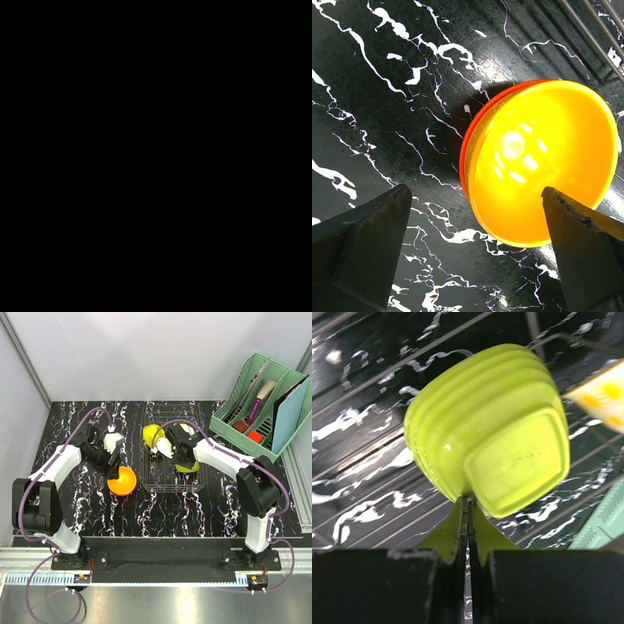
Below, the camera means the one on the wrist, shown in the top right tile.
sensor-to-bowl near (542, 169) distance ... 20.1 cm
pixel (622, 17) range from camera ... 20.8 cm
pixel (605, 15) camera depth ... 20.6 cm
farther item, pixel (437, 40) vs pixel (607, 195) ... pixel (607, 195)
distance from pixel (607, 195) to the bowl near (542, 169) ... 10.6 cm
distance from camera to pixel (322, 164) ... 21.1 cm
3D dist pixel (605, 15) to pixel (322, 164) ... 26.5 cm
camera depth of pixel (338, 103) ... 20.0 cm
